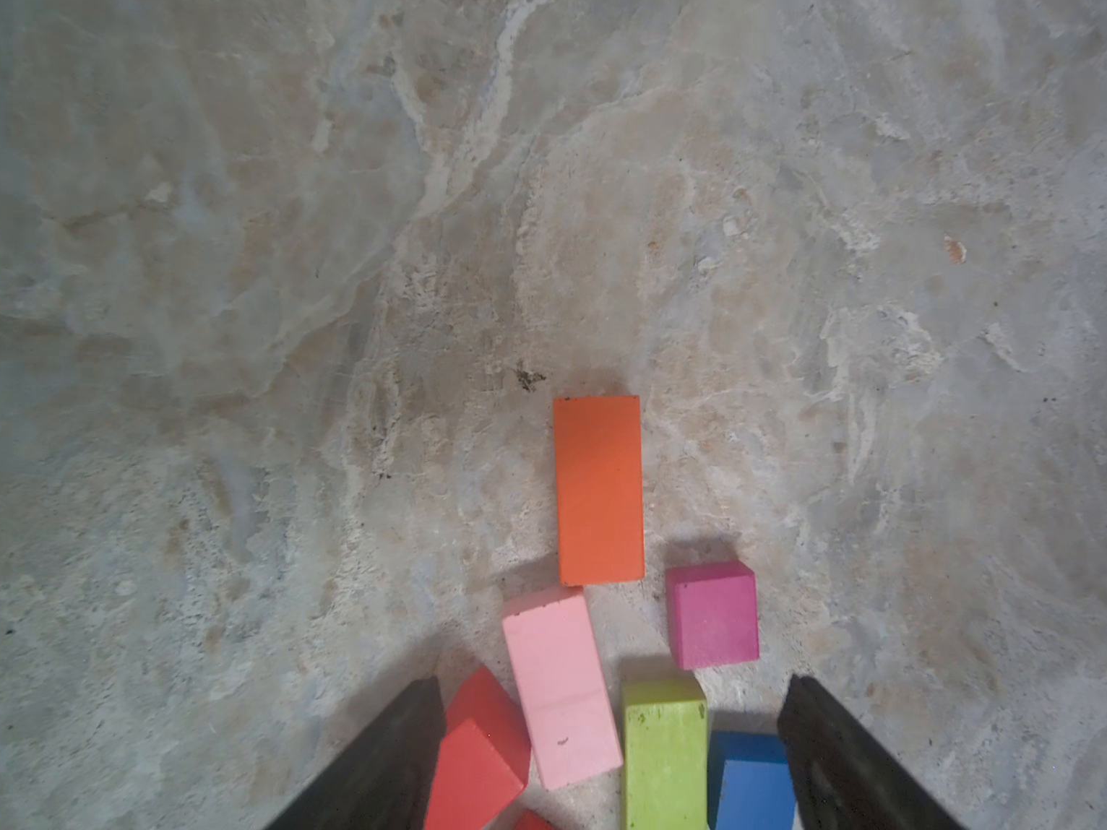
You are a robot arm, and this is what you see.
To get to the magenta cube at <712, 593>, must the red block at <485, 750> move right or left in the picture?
right
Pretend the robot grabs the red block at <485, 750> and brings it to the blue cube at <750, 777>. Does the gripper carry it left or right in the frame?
right
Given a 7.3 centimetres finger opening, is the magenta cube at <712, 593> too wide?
no
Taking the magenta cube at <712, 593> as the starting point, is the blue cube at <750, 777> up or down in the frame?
down
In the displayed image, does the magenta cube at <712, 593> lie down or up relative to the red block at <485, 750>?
up
